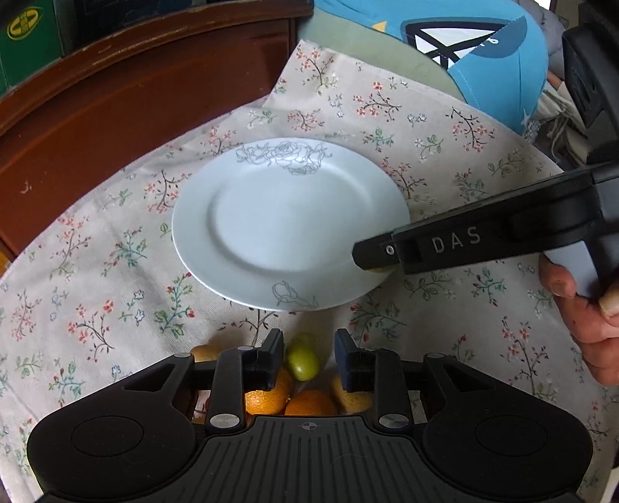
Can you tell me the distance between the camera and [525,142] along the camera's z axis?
0.726 feet

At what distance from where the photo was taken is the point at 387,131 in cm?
32.0

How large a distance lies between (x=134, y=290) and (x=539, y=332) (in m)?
0.341

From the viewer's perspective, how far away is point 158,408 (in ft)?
0.200

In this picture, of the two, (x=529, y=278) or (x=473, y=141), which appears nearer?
(x=529, y=278)

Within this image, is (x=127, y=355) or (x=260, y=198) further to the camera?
(x=260, y=198)

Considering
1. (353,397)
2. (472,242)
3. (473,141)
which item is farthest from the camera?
(473,141)

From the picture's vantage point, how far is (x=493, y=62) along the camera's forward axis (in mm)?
187

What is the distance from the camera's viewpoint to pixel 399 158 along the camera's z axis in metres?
0.310

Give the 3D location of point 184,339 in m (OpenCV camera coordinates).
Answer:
(-0.087, 0.050, 0.183)

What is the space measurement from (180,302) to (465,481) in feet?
0.675

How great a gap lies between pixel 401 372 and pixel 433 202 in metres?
0.225

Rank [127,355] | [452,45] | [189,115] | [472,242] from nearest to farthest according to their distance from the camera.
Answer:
1. [472,242]
2. [127,355]
3. [452,45]
4. [189,115]

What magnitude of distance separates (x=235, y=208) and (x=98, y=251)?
141 millimetres

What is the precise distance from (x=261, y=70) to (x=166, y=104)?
139 millimetres

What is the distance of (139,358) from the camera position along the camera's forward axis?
17.1cm

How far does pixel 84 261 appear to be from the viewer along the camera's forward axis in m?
0.210

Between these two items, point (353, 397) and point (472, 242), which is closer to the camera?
point (472, 242)

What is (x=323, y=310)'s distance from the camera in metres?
0.198

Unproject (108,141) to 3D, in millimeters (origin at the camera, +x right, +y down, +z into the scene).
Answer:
(-214, -134, 229)

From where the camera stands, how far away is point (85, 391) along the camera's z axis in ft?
0.495

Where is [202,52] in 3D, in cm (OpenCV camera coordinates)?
(-12.0, -23.9, 23.8)

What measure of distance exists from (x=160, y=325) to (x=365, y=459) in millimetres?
182
